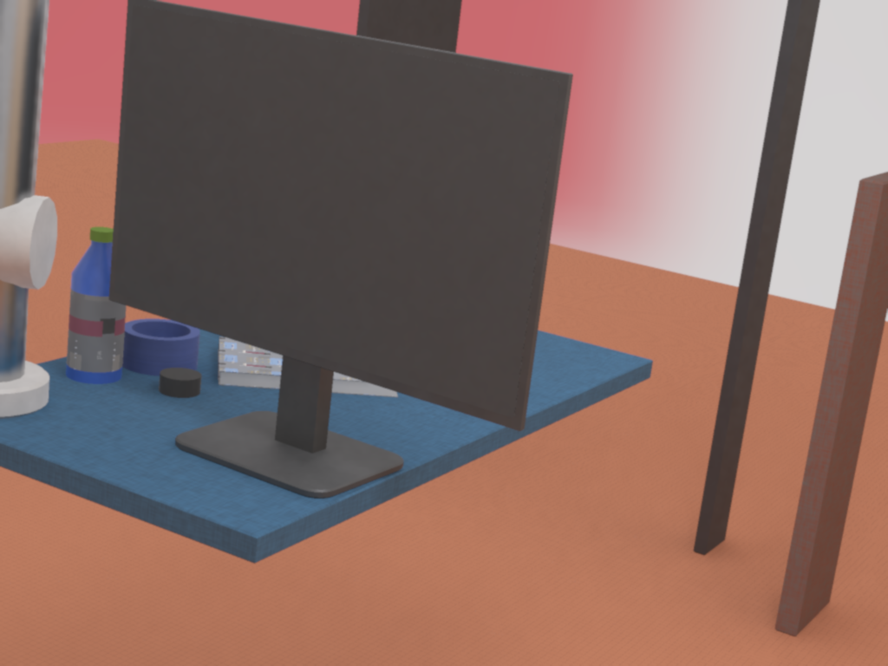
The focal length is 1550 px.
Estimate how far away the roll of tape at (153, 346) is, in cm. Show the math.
Actual size ≈ 9.3 cm
Edges: (124, 345), (198, 350)
Size in pixels = √((198 - 124)² + (350 - 345)²) = 74 px
Depth = focal length · actual size / size in pixels = 1550 · 9.3 / 74 = 194.8 cm
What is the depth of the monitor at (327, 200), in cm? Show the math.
Actual size ≈ 48.2 cm
Edges: (288, 490), (350, 35)
Size in pixels = √((350 - 288)² + (490 - 35)²) = 459 px
Depth = focal length · actual size / size in pixels = 1550 · 48.2 / 459 = 162.8 cm
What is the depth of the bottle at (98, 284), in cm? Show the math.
Actual size ≈ 19.3 cm
Edges: (93, 383), (102, 228)
Size in pixels = √((102 - 93)² + (383 - 228)²) = 155 px
Depth = focal length · actual size / size in pixels = 1550 · 19.3 / 155 = 193.0 cm
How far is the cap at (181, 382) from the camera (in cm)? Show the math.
Actual size ≈ 5.0 cm
Edges: (159, 382), (200, 382)
Size in pixels = 200 - 159 = 41 px
Depth = focal length · actual size / size in pixels = 1550 · 5.0 / 41 = 189.0 cm
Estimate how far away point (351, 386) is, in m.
1.993
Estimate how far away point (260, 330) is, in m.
1.736
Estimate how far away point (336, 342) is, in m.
1.679
